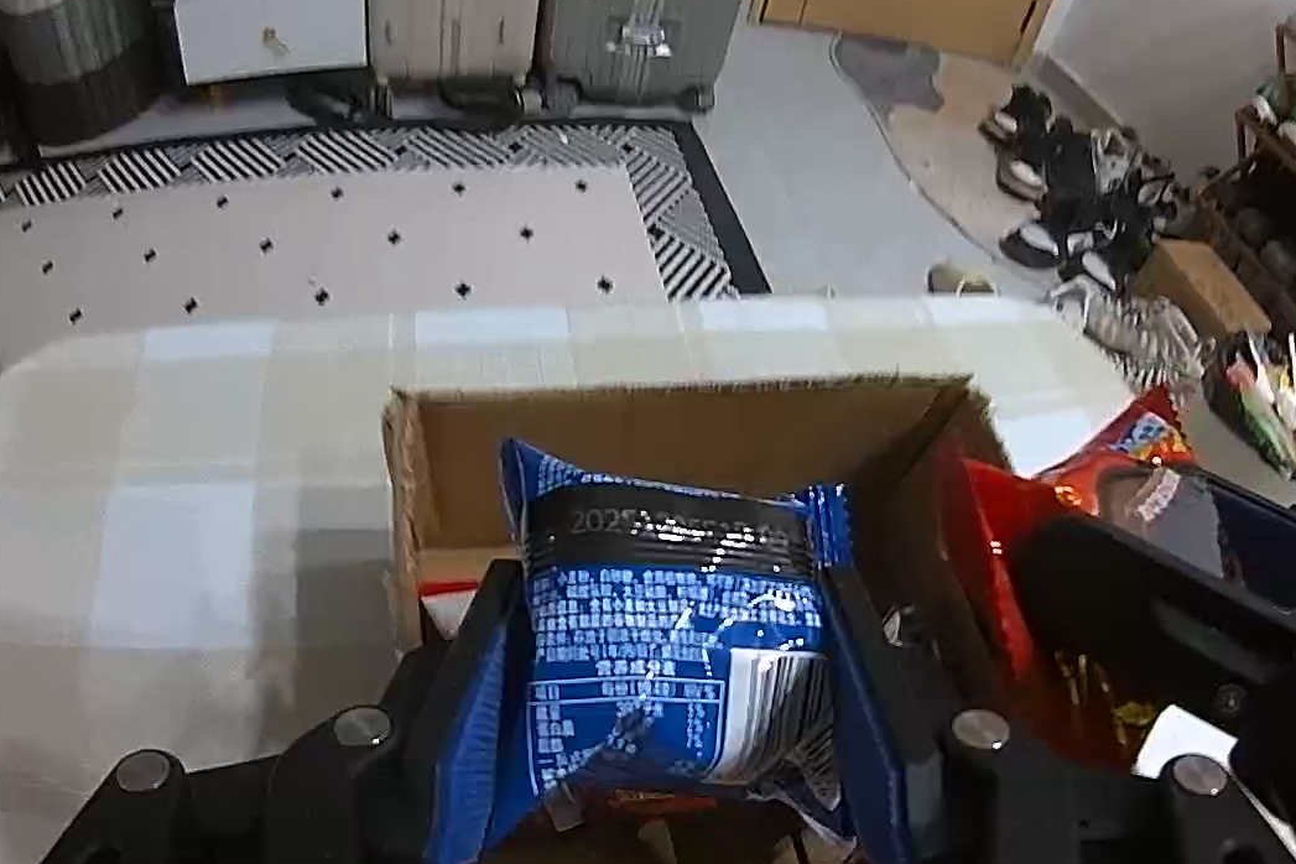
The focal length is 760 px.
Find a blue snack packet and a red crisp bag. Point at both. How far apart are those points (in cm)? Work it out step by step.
Blue snack packet: at (683, 669), depth ~ 9.5 cm
Red crisp bag: at (1144, 444), depth ~ 17.8 cm
Difference in the image plane ~ 12.8 cm
Depth difference = 17.8 - 9.5 = 8.3 cm
Total distance = sqrt(difference in the image plane**2 + depth difference**2) = sqrt(12.8**2 + 8.3**2) = 15.3 cm
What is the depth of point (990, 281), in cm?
150.7
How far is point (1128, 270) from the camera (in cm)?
163.2
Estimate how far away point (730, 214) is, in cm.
145.6
